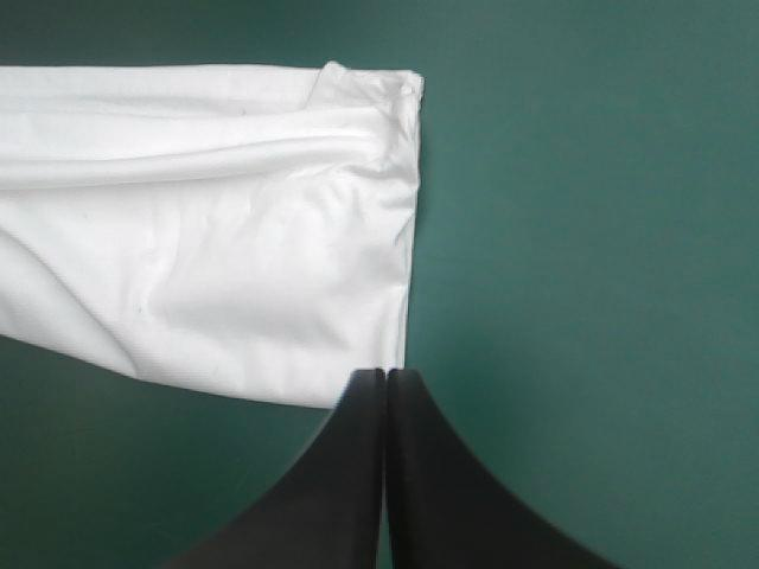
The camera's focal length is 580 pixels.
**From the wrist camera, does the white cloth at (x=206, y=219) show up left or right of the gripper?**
left

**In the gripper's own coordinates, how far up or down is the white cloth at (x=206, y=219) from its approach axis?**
1.2 in down

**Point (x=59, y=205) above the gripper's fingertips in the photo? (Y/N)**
Y

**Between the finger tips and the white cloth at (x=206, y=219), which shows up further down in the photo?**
the finger tips

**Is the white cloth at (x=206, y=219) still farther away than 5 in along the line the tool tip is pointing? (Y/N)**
Y

